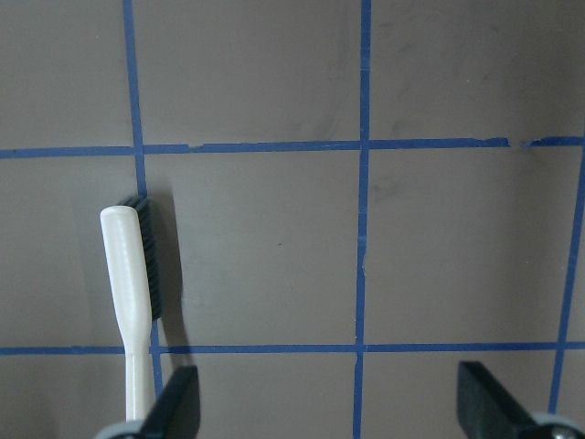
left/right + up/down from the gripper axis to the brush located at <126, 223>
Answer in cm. It's 18.0 cm to the left and 3.0 cm up.
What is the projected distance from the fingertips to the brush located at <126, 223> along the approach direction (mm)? Approx. 264 mm.
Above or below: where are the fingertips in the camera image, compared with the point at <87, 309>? In the camera image, the fingertips are below the point at <87, 309>.
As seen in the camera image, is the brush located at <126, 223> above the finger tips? Yes.
